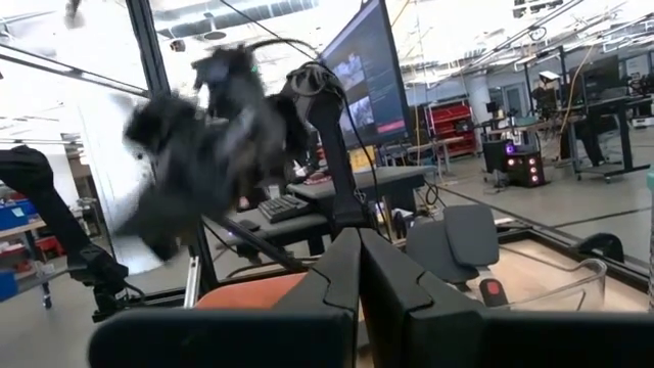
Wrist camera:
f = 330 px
<question>Tell me how far into the scene the point at (525, 159) sits, measured from the camera.</question>
<answer>4.44 m</answer>
<question>Can you see whether the point at (321, 237) or the point at (602, 169) is farther from the camera?</question>
<answer>the point at (602, 169)</answer>
<question>Which is the closer of the two, the point at (336, 55) or the point at (495, 45)?</question>
<answer>the point at (336, 55)</answer>
<question>Find the depth of the point at (98, 137).</question>
<answer>3.76 m</answer>
<question>Checking: how far is the point at (63, 69) from my camera right now?</question>
<answer>3.61 m</answer>
